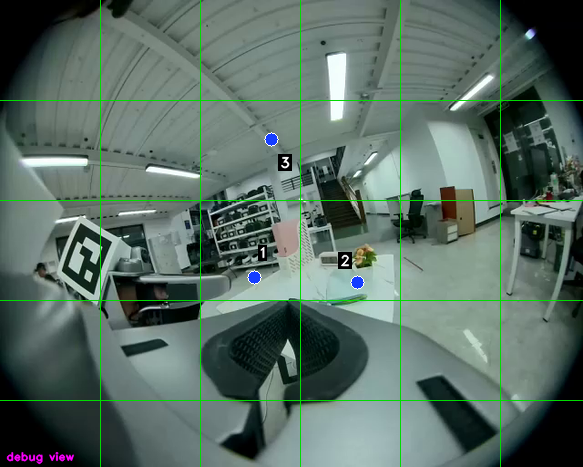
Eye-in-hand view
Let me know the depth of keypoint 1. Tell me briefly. Close to 2.87 m.
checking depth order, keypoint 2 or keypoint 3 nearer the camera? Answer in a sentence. Pretty sure it's keypoint 2.
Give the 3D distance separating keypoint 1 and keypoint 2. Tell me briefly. Approximately 2.72 m.
